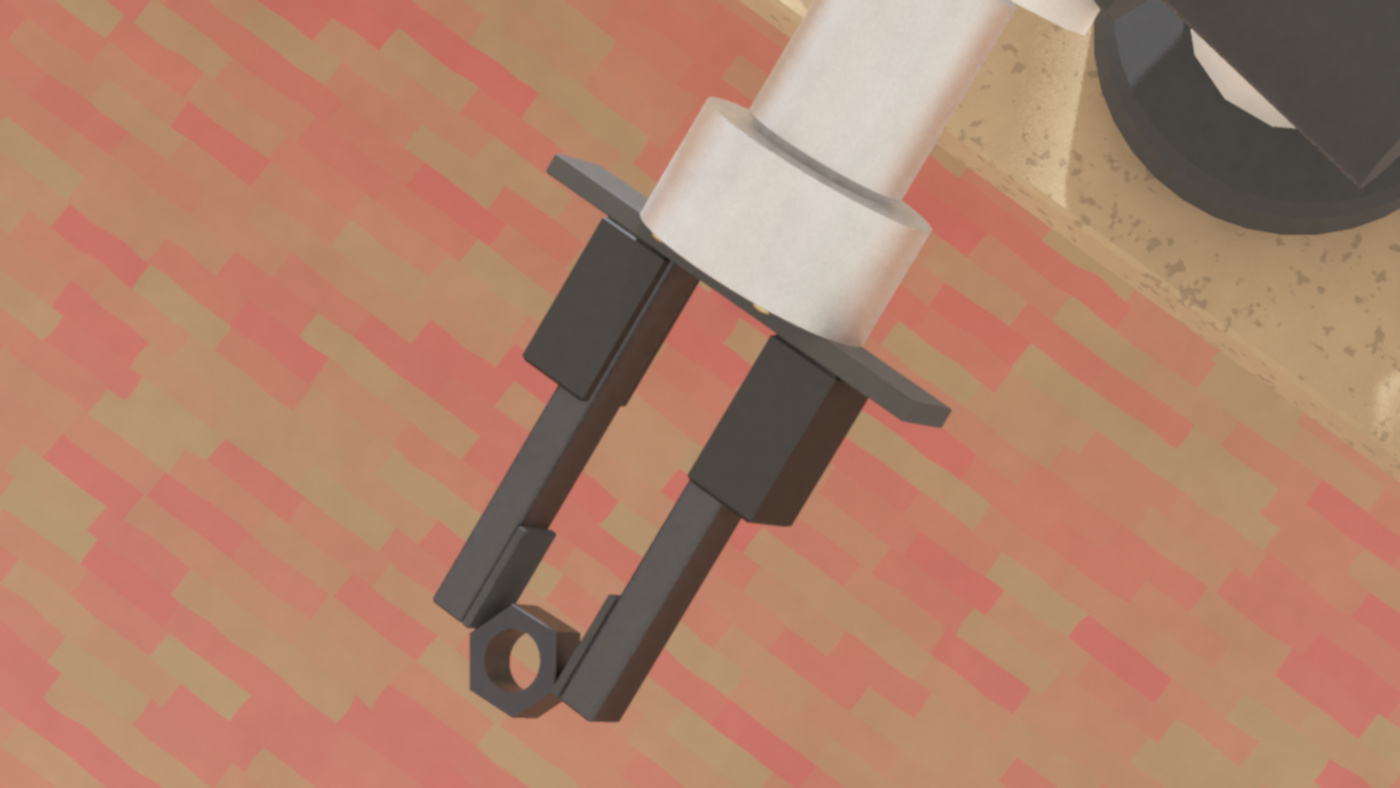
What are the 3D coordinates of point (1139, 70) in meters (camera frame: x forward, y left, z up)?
(1.364, -0.147, 0.108)

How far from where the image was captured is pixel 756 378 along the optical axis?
40.31 inches

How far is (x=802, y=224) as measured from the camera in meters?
1.004

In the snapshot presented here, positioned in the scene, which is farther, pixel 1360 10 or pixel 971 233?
pixel 971 233

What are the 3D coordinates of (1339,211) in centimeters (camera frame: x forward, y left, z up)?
(135.8, -21.4, 6.1)

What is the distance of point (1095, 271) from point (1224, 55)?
89.9cm

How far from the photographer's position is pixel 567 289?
105.0 centimetres

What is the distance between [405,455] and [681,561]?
1142 mm

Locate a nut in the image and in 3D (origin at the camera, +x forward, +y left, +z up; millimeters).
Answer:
[496, 659], at (1064, 53, -69)

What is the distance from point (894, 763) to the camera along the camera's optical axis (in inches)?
84.06

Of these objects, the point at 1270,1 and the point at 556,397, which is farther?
the point at 1270,1

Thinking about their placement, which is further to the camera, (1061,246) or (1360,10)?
(1061,246)

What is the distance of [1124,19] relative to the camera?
1367mm

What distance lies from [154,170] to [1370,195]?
3.232 ft

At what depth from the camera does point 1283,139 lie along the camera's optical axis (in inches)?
53.54

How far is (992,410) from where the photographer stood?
7.115 feet

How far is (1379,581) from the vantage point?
215.2cm

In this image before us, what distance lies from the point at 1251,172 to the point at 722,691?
83.5cm
